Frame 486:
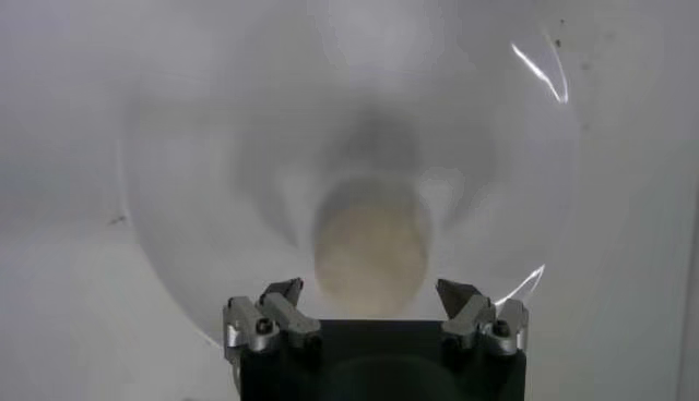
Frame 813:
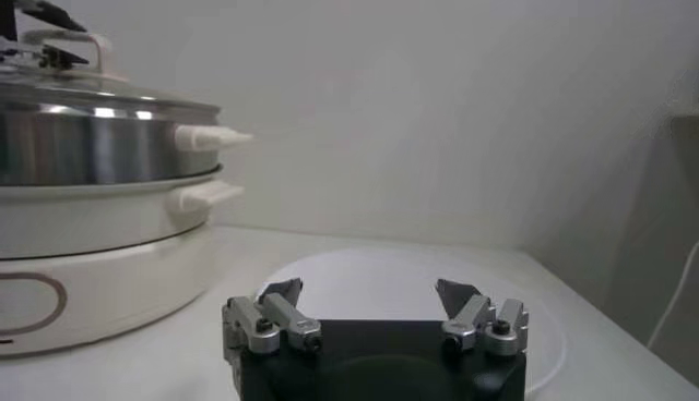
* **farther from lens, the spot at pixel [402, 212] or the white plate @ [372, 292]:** the spot at pixel [402, 212]
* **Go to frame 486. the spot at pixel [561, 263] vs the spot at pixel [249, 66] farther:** the spot at pixel [561, 263]
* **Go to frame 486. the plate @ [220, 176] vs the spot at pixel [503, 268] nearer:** the plate @ [220, 176]
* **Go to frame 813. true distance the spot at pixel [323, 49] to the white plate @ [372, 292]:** 17.0 inches
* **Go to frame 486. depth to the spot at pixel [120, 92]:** 9.3 inches
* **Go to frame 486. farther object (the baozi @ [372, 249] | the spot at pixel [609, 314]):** the spot at pixel [609, 314]
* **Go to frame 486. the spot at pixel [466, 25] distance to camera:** 9.8 inches
